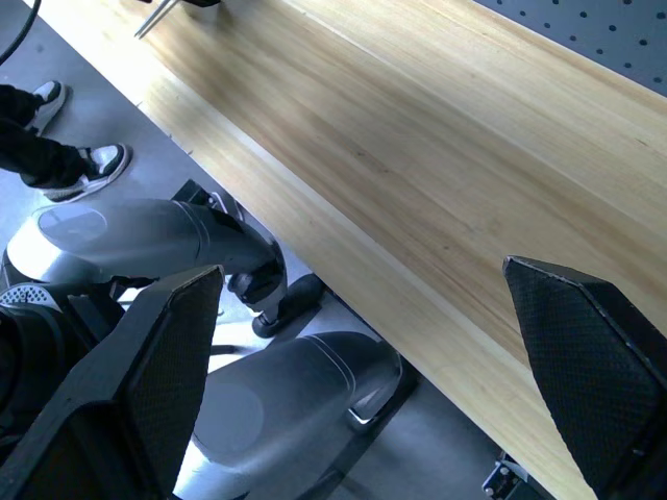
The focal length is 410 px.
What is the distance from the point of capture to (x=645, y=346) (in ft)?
0.205

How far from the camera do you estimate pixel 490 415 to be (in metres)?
0.297

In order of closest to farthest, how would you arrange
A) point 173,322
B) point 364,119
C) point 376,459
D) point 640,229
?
point 173,322 → point 640,229 → point 364,119 → point 376,459

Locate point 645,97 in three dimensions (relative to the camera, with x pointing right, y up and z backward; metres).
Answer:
(0.260, 0.125, -0.336)

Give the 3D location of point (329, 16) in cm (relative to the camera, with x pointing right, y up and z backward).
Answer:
(0.0, 24.6, -43.1)

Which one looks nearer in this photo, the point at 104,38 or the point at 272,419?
the point at 272,419

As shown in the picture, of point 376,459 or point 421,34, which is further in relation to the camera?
point 376,459

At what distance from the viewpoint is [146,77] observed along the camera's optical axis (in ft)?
1.521

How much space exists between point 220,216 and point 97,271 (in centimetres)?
18.0

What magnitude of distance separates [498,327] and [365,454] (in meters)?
0.751

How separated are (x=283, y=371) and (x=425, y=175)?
0.208 m

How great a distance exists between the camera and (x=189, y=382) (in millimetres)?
79

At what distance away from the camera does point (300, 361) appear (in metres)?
0.365

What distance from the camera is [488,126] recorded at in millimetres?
358

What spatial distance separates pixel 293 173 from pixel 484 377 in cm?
23.9

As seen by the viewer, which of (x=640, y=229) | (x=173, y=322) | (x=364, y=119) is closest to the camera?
(x=173, y=322)

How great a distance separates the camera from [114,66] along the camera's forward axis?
0.481 m

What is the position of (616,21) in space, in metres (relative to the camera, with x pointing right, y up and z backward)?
(0.238, 0.190, -0.339)

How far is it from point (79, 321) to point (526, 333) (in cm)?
31.3

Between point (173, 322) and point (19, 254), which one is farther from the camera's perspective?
point (19, 254)

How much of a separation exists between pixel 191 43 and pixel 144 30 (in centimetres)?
7.4

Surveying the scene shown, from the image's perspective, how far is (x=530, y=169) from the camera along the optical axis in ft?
1.112

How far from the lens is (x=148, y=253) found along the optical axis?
432 mm
